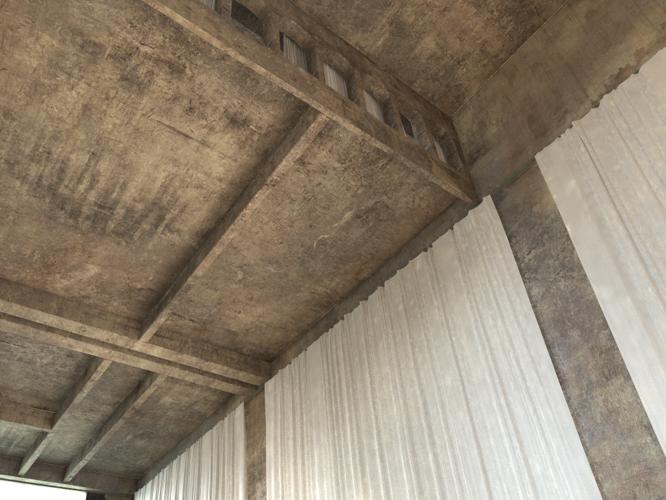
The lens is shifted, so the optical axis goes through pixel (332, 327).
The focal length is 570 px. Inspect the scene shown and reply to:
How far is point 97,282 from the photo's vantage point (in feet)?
40.6

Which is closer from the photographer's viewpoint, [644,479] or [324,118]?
[644,479]

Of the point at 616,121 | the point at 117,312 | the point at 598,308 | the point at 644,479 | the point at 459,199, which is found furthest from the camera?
the point at 117,312

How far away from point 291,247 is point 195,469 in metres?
8.25

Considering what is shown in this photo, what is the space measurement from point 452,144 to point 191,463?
1173 cm

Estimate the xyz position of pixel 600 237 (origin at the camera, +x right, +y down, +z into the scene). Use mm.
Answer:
(3824, -1286, 8167)

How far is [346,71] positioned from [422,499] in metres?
7.63

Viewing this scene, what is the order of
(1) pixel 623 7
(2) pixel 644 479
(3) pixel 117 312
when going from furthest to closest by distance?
(3) pixel 117 312, (1) pixel 623 7, (2) pixel 644 479

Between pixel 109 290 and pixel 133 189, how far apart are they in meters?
3.06

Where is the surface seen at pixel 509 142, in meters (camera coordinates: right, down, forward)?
(3.27, -3.42, 10.58)

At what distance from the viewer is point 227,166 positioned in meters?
10.2

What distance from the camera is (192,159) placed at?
10.0 meters

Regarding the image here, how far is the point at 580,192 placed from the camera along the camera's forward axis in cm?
870

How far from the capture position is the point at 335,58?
10.3m

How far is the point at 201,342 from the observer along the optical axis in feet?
47.3

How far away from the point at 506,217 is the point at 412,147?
2.07m

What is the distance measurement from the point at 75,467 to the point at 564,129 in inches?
678

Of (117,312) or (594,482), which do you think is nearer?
(594,482)

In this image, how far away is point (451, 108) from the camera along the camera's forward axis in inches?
477

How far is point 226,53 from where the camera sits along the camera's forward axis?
854 centimetres

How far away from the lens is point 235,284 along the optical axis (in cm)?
1279

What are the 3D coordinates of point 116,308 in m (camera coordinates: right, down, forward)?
(-4.96, -0.44, 13.11)

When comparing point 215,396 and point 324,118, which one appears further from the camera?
point 215,396
